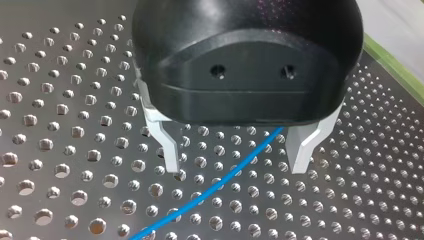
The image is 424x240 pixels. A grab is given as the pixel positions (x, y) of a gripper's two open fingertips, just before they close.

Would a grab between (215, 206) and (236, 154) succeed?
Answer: No

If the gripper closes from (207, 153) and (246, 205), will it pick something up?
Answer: Yes

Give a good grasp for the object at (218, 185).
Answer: [[218, 161], [242, 189]]

